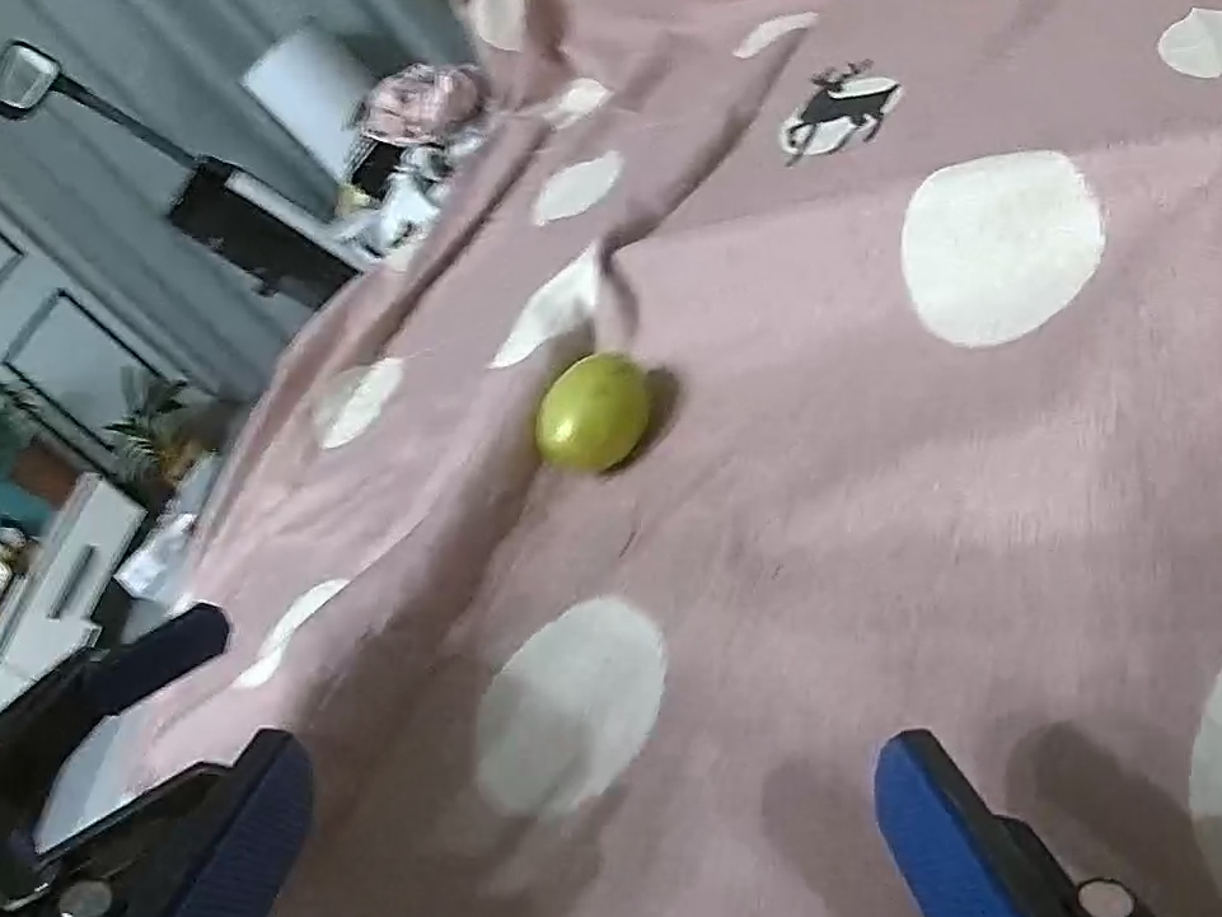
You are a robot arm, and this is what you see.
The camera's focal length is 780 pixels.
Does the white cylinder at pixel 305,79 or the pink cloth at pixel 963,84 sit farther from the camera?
the white cylinder

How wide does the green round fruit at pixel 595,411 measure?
~0.036 meters

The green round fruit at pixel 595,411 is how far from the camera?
~0.250 meters

